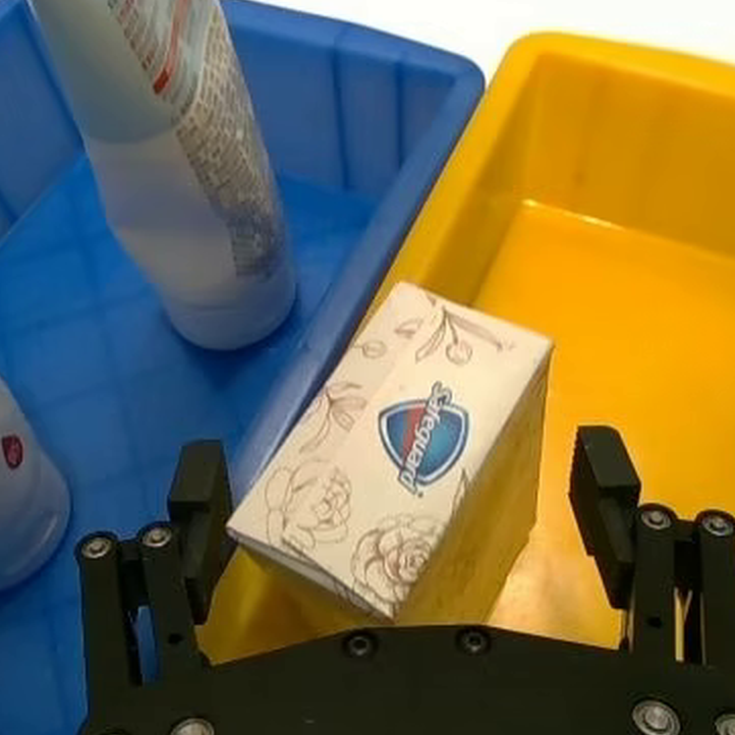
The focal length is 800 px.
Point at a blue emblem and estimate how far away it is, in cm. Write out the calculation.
Location: (398, 444)
Opposite edges: (390, 457), (467, 417)
Size in the image = √((467 - 390)² + (457 - 417)²) = 87 px
Actual size ≈ 1.4 cm
Distance from the camera = focal length · actual size / size in the image = 800 · 1.4 / 87 = 12.9 cm
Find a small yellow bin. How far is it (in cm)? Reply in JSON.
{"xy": [693, 178], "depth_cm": 26.4}
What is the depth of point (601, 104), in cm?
25.6
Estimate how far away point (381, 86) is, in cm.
25.7
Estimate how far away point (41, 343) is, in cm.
27.4
